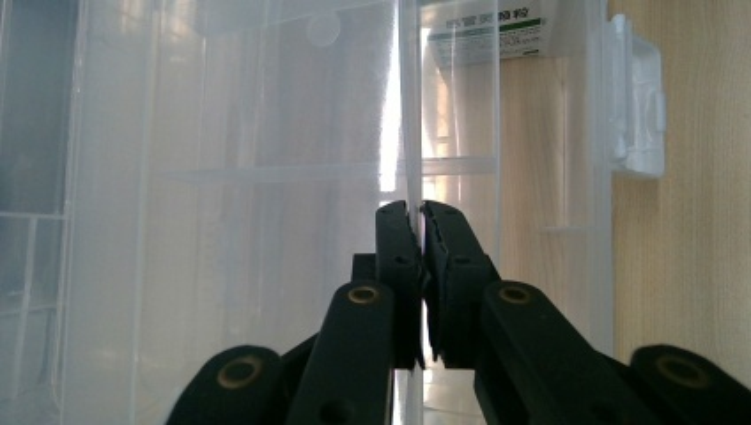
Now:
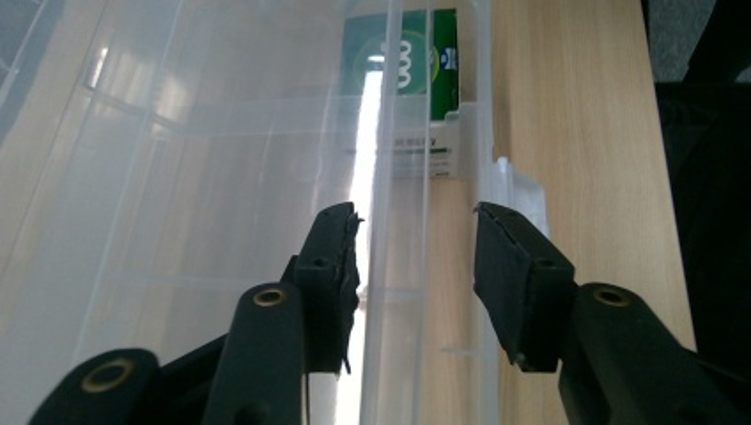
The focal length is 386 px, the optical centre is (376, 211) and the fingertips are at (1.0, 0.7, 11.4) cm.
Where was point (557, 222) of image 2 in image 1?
[677, 89]
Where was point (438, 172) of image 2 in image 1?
[526, 50]
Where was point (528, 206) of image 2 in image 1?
[640, 75]
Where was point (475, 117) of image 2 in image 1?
out of view
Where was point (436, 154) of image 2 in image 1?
[526, 28]
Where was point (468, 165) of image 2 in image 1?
[568, 35]
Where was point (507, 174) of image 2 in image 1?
[625, 33]
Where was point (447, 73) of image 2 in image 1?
out of view
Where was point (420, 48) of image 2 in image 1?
out of view
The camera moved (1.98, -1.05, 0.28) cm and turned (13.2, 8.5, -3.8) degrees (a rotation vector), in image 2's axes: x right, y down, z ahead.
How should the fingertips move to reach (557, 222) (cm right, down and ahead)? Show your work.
Same point in image 1: (677, 89)
Lens distortion: small, but there's too little parallax to triangulate reliably
Estimated depth ≈ 26.7 cm
Right of the camera = (x - centre x) × depth / focal length = (557 - 376) × 26.7 / 386 = 12.5 cm
Down from the camera = (y - centre y) × depth / focal length = (222 - 211) × 26.7 / 386 = 0.8 cm
Offset = (right, down, depth) - fingertips = (12.5, 0.8, 26.7) - (1.0, 0.7, 11.4) = (11.5, 0.1, 15.3) cm
Would closing now pinch that exact spot? no
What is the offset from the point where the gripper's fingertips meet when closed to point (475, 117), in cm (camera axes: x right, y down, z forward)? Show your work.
Same point in image 1: out of view, so can't triangulate
Estimated depth ≈ 20.4 cm
Right of the camera = (x - centre x) × depth / focal length = (475 - 376) × 20.4 / 386 = 5.2 cm
Down from the camera = (y - centre y) × depth / focal length = (117 - 211) × 20.4 / 386 = -5.0 cm
Offset = (right, down, depth) - fingertips = (5.2, -5.0, 20.4) - (1.0, 0.7, 11.4) = (4.2, -5.7, 9.0) cm
Would closing now pinch that exact spot? no
